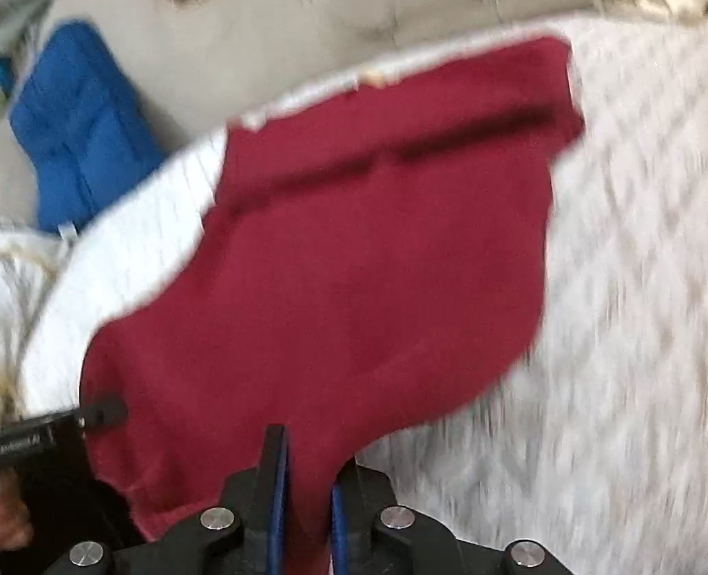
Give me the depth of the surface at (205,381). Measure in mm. 264 millimetres
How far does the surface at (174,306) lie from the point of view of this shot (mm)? 329 millimetres
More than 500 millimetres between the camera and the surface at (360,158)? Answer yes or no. No
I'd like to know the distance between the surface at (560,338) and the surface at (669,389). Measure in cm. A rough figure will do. 6 centimetres
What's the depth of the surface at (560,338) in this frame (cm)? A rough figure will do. 18 centimetres
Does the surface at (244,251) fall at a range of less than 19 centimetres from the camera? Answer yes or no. No
